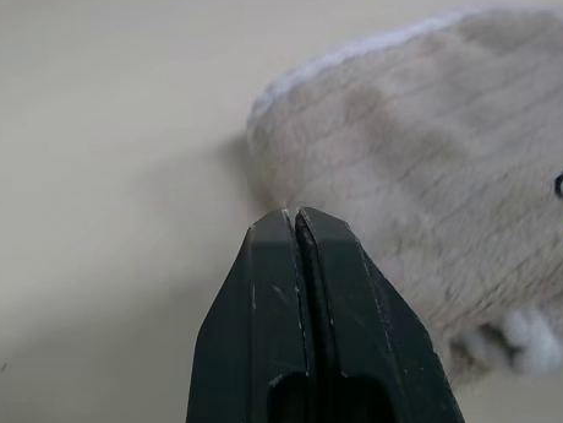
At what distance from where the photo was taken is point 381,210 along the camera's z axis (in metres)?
0.14

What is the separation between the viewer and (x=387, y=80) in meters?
0.17

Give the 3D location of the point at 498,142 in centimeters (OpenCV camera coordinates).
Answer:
(6.7, -2.1, 15.2)

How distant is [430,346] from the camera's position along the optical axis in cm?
6.6

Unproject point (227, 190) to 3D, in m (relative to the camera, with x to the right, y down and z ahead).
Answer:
(-0.021, -0.008, 0.183)

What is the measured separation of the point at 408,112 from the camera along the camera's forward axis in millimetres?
164

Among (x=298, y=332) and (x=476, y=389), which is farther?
(x=476, y=389)

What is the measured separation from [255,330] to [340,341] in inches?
0.43

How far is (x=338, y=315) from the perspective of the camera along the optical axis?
0.07 m

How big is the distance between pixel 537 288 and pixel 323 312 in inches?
3.09

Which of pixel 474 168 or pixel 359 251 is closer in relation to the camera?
pixel 359 251

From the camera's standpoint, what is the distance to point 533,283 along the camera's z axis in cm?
12.2

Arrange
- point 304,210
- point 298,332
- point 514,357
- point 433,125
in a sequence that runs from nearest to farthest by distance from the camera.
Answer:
point 298,332
point 304,210
point 514,357
point 433,125

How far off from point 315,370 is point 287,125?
112 mm

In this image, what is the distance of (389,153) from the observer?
15.3 cm

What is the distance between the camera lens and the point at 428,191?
0.14 meters

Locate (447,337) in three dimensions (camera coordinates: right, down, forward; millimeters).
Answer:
(39, 30, 120)

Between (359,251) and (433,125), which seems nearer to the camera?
(359,251)

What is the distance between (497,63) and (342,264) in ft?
0.47

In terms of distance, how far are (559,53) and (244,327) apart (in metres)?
0.17

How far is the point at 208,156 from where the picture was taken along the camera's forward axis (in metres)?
0.20

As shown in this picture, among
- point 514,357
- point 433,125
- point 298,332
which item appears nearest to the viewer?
point 298,332

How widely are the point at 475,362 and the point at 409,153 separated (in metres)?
0.06
